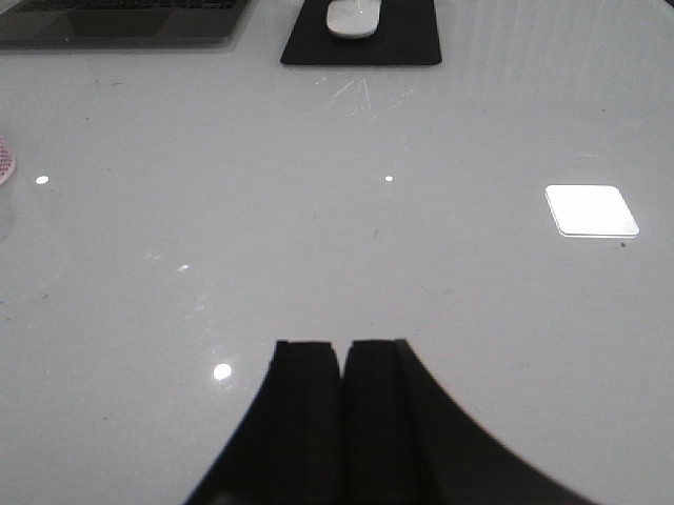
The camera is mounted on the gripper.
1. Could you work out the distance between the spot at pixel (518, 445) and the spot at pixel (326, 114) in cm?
31.5 cm
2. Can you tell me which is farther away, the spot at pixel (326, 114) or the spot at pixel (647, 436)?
the spot at pixel (326, 114)
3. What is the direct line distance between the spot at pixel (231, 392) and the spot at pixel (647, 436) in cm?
19.2 cm
